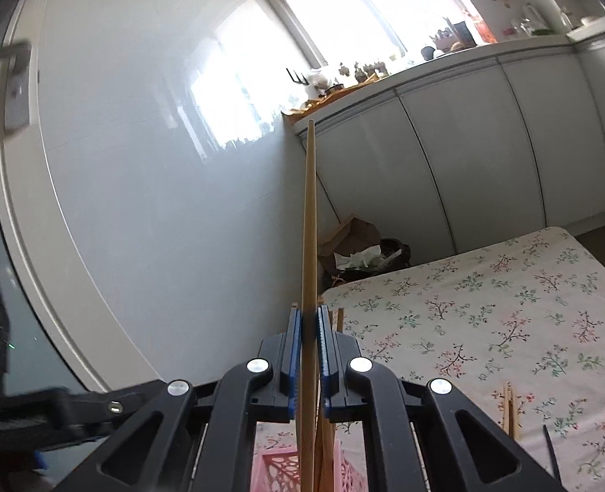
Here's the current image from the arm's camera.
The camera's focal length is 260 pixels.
Taking depth into account, what's the distance between the spot at pixel (419,258) and the spot at pixel (175,316)? Reply in plain English. roughly 0.836 meters
am i right that the spot at pixel (342,265) is further from camera than the spot at pixel (196,367) Yes.
how much further is the spot at pixel (340,43) than the spot at pixel (413,116) from the cam
Reply in plain English. About 0.518 meters.
Find the depth of the spot at pixel (419,258). Reply in plain English. Estimated at 0.901 meters.
